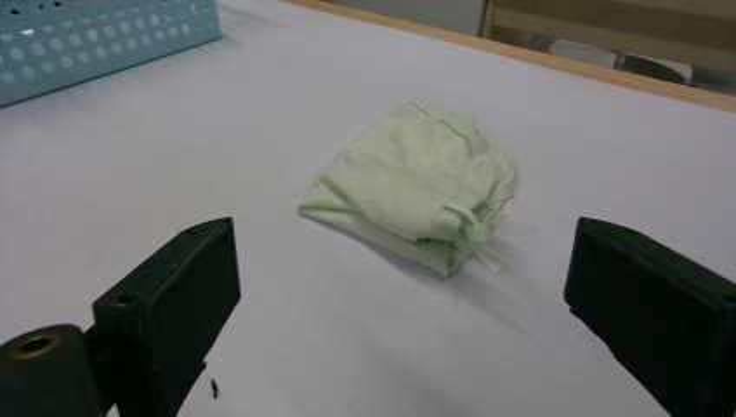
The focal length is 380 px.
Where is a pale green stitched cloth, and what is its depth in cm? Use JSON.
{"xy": [415, 186], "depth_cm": 19.7}
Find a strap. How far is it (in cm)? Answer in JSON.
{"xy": [474, 235], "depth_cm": 17.3}
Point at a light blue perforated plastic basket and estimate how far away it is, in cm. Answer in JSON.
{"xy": [72, 40], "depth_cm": 33.5}
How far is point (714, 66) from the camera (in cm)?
105.5
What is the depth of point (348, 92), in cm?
33.8
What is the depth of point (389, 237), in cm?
19.7
